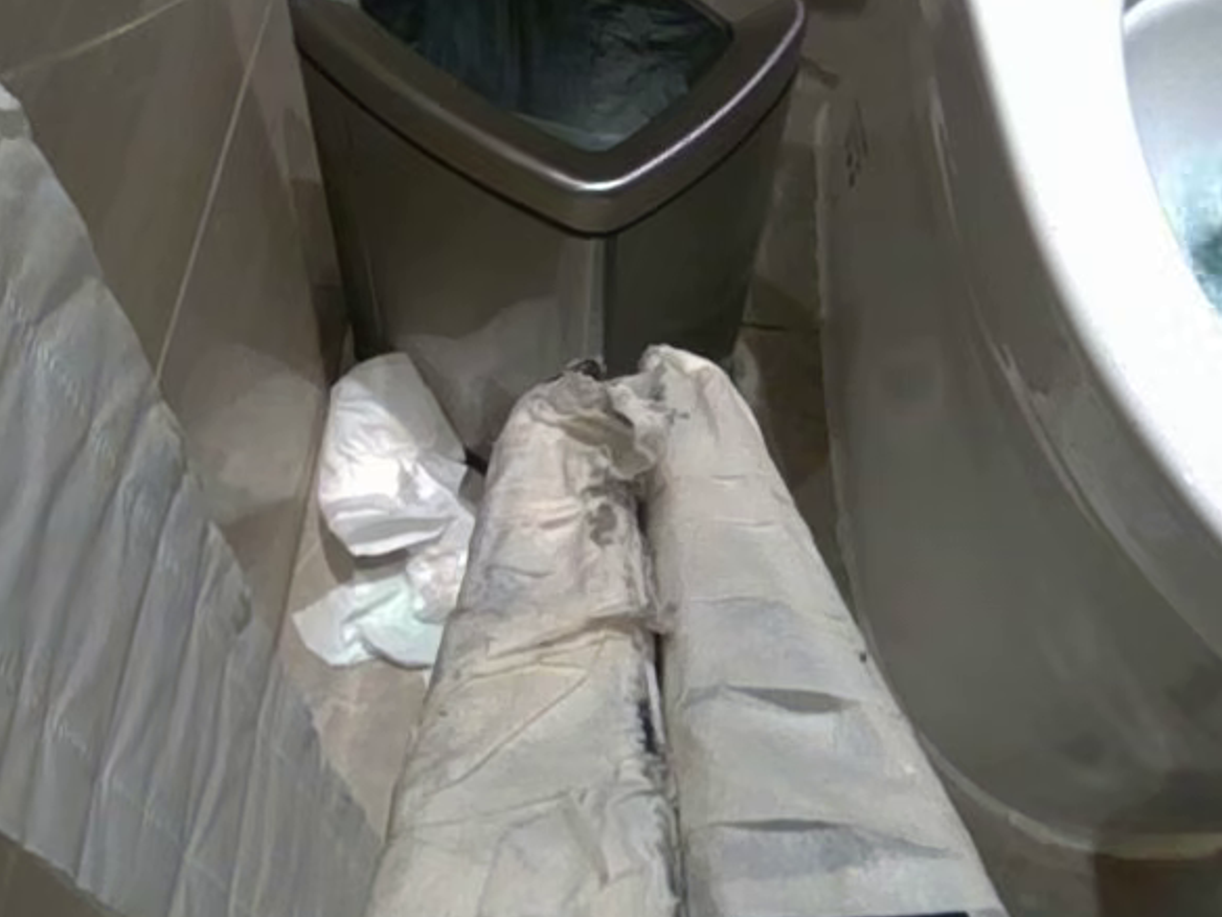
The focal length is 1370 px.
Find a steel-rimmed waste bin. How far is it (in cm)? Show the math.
Pixel: (540, 36)
Endpoints: (322, 179), (790, 87)
Apparent size = sqrt((790 - 322)^2 + (179 - 87)^2) = 477 px
Real size ≈ 24.3 cm
Depth = focal length * real size / apparent size = 1370 * 24.3 / 477 = 69.8 cm
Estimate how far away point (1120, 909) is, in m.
0.718
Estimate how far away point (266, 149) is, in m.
0.711
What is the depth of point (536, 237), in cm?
63.1
